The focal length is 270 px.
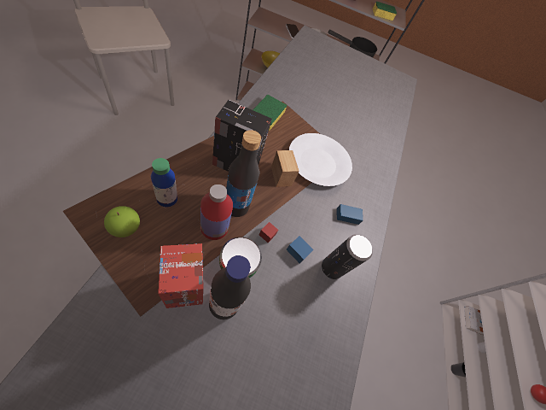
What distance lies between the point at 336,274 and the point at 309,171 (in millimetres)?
295

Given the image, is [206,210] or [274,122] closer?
[206,210]

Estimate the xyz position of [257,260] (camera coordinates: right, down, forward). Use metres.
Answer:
(-0.032, 0.113, 0.553)

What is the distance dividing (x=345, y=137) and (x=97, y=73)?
2.044m

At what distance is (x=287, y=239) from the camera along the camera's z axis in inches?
24.90

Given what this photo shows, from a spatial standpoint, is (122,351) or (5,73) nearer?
(122,351)

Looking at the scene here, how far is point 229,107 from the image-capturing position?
1.904ft

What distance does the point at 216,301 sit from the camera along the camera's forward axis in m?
0.408

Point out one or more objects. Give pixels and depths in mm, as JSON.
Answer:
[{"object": "can", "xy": [347, 256], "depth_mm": 512}, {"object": "bottle", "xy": [244, 174], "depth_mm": 502}, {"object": "block", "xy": [350, 214], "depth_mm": 680}]

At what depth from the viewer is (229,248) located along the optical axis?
21.76 inches

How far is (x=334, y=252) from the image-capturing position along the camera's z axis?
558 mm

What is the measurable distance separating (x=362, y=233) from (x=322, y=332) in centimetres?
26.5

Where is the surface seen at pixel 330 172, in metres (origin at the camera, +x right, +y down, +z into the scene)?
(0.161, -0.092, 0.763)

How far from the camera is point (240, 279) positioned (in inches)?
13.22

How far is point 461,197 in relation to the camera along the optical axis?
2.220 metres

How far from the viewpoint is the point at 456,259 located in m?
1.894

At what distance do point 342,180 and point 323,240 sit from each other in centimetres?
18.2

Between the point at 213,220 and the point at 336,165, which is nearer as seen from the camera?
the point at 213,220
